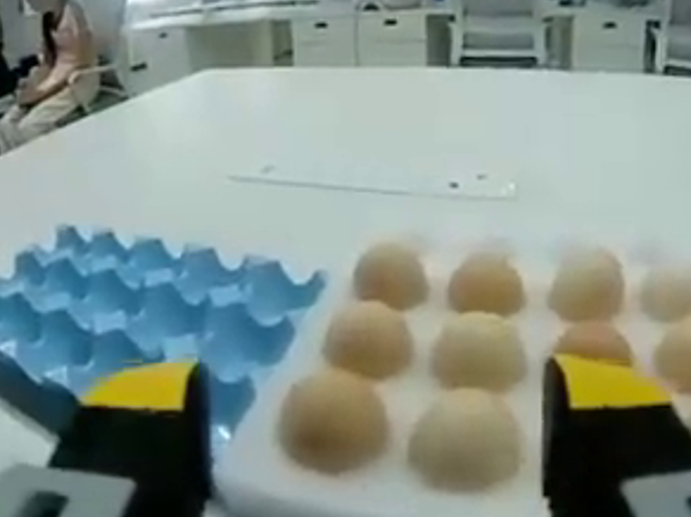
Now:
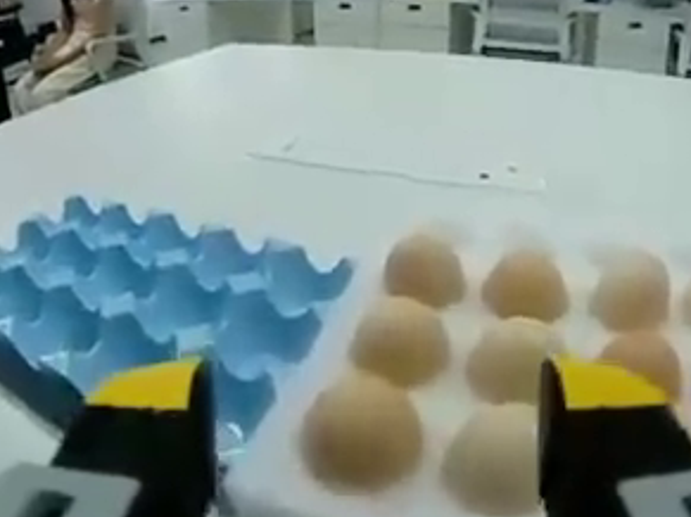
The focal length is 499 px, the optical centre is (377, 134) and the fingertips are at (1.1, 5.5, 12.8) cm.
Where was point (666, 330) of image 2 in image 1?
[620, 320]
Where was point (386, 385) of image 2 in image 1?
[355, 380]
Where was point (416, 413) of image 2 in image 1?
[382, 404]
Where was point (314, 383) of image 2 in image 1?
[290, 381]
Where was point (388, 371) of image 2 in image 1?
[357, 367]
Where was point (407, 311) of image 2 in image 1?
[374, 314]
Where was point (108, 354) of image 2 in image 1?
[103, 365]
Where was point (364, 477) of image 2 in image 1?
[336, 463]
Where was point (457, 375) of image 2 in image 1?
[420, 368]
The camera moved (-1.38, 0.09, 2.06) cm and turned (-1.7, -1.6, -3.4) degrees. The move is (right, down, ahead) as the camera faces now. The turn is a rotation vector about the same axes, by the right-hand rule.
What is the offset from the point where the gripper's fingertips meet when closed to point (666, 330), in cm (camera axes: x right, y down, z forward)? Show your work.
Match in image 1: (620, 320)
Lens distortion: too large to triangulate
Depth ≈ 19.5 cm
Right of the camera ≈ 13.7 cm
Down from the camera ≈ 9.4 cm
From the fingertips = (right, down, depth) - fingertips = (13.7, 9.4, 19.5) - (1.1, 5.5, 12.8) = (12.6, 3.9, 6.7) cm
Between the fingers? no
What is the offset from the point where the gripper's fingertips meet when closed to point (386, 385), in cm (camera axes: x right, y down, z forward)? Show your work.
Match in image 1: (355, 380)
Lens distortion: too large to triangulate
Depth ≈ 16.3 cm
Right of the camera ≈ 0.3 cm
Down from the camera ≈ 9.1 cm
From the fingertips = (right, down, depth) - fingertips = (0.3, 9.1, 16.3) - (1.1, 5.5, 12.8) = (-0.8, 3.6, 3.5) cm
Between the fingers? no
